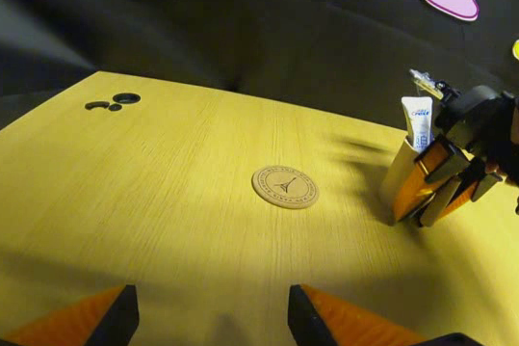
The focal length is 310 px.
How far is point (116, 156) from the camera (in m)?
0.392
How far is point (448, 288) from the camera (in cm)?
24.9
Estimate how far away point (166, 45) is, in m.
0.579
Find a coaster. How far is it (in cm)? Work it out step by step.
Pixel: (284, 185)
Edge pixels: (252, 176), (316, 197)
Apparent size = √((316 − 252)² + (197 − 176)²) = 67 px
Physical size ≈ 8.8 cm
Depth = focal length × physical size ÷ apparent size = 310 × 8.8 ÷ 67 = 40.7 cm
